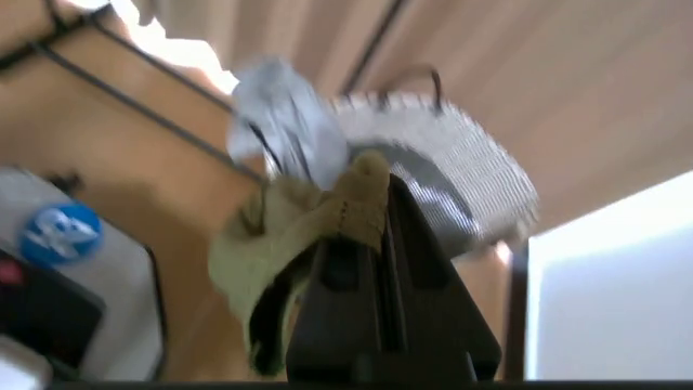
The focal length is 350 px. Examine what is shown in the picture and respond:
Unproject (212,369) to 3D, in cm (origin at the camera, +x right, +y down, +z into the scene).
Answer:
(-26.8, 35.5, 71.7)

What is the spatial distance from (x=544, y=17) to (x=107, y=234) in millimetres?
929

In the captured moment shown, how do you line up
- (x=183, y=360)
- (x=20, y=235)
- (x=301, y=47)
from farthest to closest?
1. (x=301, y=47)
2. (x=183, y=360)
3. (x=20, y=235)

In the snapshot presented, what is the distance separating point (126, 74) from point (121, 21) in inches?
6.92

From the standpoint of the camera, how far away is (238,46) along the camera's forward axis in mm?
1007

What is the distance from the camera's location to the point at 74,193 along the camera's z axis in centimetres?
74.5

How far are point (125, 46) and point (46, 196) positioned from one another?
54.4cm

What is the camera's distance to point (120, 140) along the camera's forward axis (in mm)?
822

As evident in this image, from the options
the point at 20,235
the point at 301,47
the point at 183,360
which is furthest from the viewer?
the point at 301,47

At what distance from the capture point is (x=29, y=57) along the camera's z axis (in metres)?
0.82

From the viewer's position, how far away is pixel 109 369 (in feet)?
1.58

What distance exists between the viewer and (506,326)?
1.02m

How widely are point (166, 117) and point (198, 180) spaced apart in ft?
0.61

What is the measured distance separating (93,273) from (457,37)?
0.86 metres

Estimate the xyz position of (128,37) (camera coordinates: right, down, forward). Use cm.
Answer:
(-57.1, -41.3, 93.0)

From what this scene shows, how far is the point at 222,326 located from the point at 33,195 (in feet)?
1.36

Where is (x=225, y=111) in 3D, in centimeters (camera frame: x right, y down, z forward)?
(-31.8, -22.2, 94.9)

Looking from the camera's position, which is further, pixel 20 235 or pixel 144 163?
pixel 144 163

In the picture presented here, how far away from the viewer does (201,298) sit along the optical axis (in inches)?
29.93

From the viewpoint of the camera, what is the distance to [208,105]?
3.063ft

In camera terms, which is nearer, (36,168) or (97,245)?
(97,245)

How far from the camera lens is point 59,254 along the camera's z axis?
508mm

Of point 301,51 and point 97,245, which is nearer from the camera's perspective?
point 97,245
